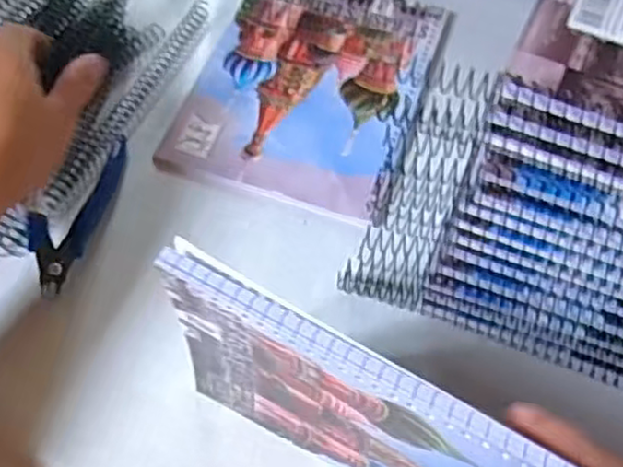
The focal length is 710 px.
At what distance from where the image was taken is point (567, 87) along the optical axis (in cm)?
28.1

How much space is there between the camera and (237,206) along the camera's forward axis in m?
0.431

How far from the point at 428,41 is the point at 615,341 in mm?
249

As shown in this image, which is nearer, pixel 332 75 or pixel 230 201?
pixel 230 201

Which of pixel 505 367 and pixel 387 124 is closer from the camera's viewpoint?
pixel 505 367

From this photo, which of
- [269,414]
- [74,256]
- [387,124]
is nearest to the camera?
[269,414]

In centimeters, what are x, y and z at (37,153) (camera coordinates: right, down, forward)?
(-14.6, -4.3, 36.9)

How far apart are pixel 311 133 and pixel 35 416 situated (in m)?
0.236

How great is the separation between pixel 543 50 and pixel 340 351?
0.151 meters

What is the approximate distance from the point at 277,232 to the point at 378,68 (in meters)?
0.148

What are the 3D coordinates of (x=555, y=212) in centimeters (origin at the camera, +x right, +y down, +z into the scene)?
(10.8, -1.0, 31.7)

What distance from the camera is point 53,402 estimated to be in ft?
1.219

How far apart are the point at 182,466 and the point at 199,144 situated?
7.85 inches

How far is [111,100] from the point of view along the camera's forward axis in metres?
0.468

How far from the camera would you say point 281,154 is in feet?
1.480

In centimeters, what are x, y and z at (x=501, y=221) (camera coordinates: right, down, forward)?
(8.8, -0.6, 33.1)

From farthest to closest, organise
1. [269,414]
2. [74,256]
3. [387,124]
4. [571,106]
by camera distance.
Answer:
1. [387,124]
2. [74,256]
3. [269,414]
4. [571,106]

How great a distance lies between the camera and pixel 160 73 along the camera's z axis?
18.95 inches

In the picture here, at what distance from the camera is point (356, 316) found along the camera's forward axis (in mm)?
401

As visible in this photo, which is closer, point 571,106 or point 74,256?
point 571,106

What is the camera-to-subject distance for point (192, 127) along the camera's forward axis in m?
0.457

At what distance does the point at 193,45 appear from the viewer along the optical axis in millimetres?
495

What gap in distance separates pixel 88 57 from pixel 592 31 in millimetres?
275
